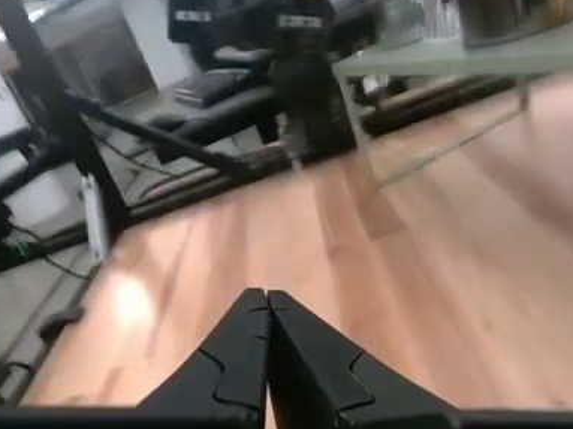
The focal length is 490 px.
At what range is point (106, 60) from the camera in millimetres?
4341

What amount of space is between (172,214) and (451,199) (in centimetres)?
44.2

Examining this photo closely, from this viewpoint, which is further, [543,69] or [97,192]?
[97,192]

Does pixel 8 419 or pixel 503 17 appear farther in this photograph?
pixel 503 17

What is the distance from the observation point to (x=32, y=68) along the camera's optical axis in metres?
0.68

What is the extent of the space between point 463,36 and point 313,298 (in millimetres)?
240

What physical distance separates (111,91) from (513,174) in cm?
446.6

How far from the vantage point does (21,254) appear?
0.83 meters

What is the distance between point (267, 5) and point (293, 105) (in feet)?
0.69

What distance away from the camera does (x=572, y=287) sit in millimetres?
350

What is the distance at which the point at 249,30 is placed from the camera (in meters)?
0.53

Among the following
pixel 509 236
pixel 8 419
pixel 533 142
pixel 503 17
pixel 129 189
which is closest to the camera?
pixel 8 419

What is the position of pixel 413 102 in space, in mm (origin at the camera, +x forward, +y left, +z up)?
(797, -195, 175)

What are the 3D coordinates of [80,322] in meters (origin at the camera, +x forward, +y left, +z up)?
(0.547, 0.246, -0.128)

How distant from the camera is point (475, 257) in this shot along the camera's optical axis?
0.41 meters

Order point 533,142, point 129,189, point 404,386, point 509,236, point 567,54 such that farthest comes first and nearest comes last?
point 129,189, point 533,142, point 509,236, point 567,54, point 404,386

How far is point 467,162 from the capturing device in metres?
0.58

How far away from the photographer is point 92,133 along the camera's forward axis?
74.1 cm

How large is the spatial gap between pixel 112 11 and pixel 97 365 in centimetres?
451.3

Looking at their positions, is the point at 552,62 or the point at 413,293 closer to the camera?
the point at 552,62

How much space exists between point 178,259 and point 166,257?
0.03 meters

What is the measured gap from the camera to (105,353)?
46.4 centimetres

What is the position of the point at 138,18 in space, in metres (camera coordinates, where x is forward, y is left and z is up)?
(4.300, 1.354, 1.782)
